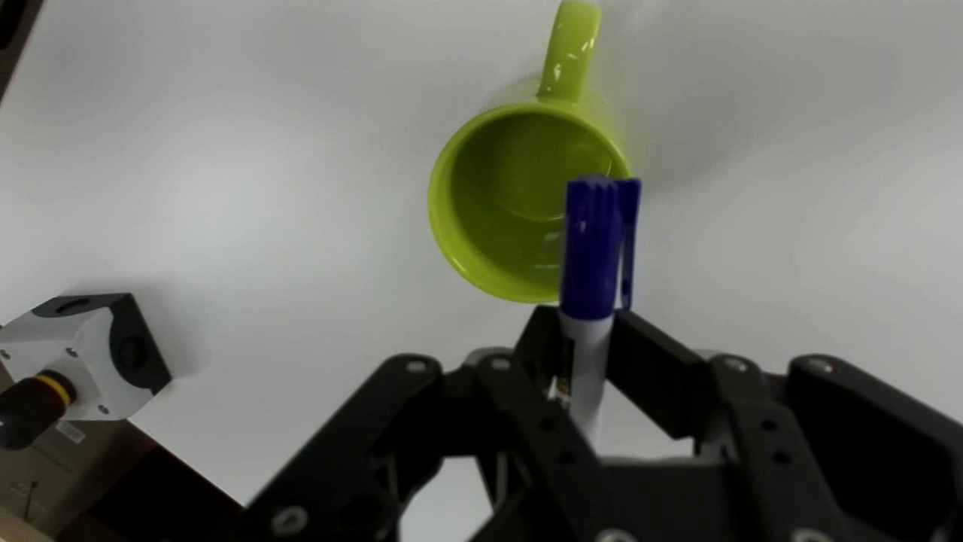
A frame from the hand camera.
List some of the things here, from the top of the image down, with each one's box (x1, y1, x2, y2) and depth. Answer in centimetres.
- green mug: [428, 1, 630, 303]; 31.5 cm
- brown cardboard box: [0, 422, 156, 536]; 153.8 cm

